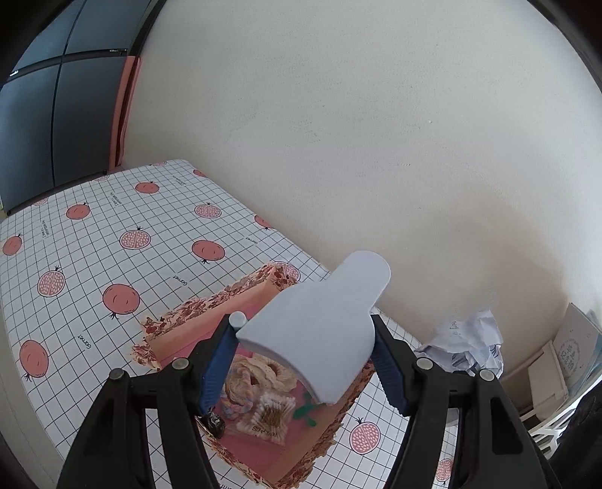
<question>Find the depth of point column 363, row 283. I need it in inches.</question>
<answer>4.6</answer>
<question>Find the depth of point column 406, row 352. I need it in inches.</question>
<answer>3.1</answer>
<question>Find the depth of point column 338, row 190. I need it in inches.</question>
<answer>22.2</answer>
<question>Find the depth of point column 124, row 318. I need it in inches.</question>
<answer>11.0</answer>
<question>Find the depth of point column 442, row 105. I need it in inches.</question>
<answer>13.9</answer>
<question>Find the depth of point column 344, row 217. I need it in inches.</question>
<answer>23.0</answer>
